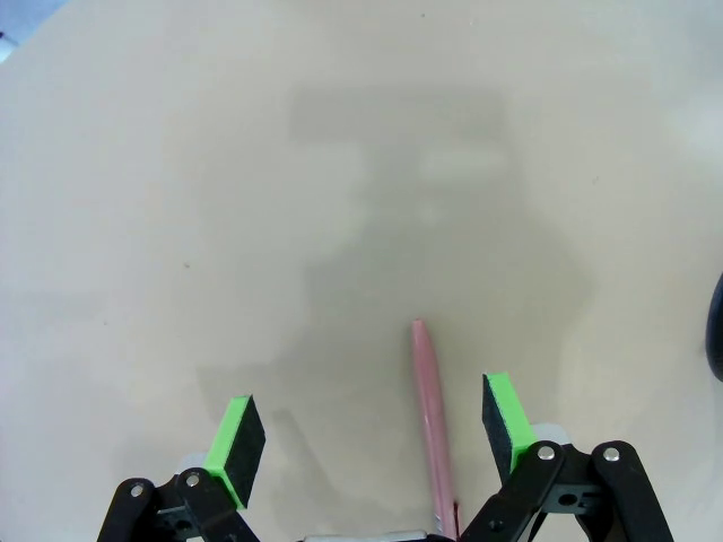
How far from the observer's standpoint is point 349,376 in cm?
16.7

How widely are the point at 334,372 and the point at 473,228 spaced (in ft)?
0.26

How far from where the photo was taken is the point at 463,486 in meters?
0.18

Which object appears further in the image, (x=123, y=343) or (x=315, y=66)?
(x=123, y=343)

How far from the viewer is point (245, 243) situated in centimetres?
15.8

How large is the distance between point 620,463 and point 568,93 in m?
0.13

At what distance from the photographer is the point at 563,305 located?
0.508ft

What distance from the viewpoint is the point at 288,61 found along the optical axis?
142 mm

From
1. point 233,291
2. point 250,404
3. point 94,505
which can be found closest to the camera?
point 250,404

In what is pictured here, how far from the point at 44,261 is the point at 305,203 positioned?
145 millimetres

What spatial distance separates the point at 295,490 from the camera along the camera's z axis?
0.599 feet

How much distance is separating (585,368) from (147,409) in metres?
0.21

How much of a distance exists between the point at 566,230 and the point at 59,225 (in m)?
0.23

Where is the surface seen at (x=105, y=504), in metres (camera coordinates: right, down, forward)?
(-0.168, 0.147, 0.200)

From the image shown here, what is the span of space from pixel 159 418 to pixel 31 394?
105mm

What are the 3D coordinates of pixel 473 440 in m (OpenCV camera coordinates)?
(0.049, 0.073, 0.170)

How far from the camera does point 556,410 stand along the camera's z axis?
16.5cm

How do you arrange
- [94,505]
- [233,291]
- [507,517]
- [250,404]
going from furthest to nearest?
[94,505], [233,291], [250,404], [507,517]

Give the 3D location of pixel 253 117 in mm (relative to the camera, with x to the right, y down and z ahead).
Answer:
(-43, -63, 148)

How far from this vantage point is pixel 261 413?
0.17 m

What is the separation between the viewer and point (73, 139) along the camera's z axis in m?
0.15

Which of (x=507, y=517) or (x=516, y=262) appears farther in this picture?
(x=516, y=262)

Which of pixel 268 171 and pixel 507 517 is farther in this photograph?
pixel 268 171
